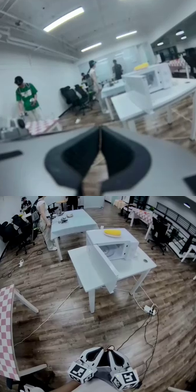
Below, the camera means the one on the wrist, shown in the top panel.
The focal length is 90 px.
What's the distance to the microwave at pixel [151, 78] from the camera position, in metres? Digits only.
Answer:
0.855
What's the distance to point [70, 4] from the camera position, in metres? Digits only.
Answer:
1.810
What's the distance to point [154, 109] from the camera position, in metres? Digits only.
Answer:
0.617
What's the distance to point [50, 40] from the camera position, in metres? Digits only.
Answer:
3.313
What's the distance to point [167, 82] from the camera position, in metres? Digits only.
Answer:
0.709
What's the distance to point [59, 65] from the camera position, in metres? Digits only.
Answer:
4.116
